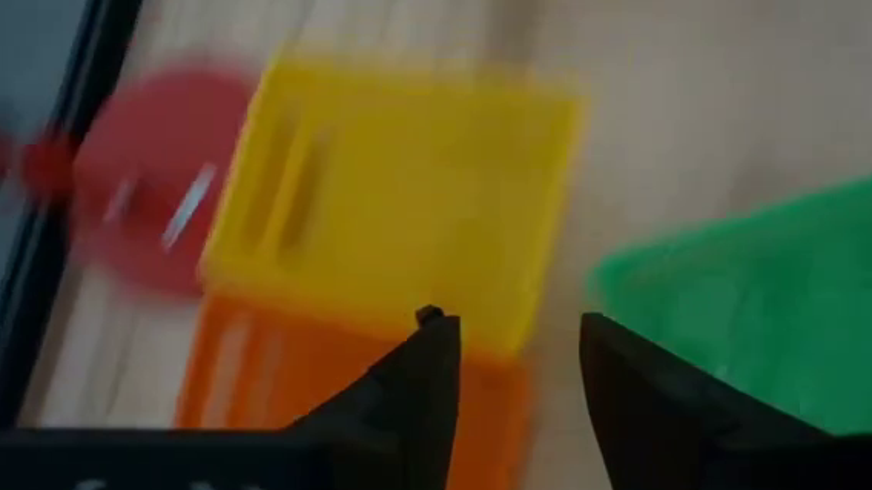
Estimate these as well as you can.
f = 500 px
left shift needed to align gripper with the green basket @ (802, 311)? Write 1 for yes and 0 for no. 0
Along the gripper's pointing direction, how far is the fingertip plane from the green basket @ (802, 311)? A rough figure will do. 11 centimeters.
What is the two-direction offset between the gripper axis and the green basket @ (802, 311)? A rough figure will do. 13 centimeters right, then 5 centimeters down.
